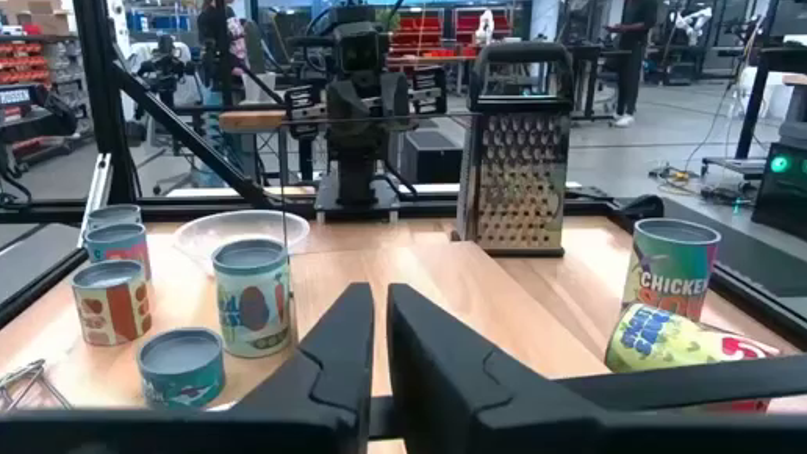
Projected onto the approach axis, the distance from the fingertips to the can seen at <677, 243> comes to 294 millimeters.
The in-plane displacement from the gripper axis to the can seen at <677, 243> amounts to 278 millimeters right and 103 millimeters down.
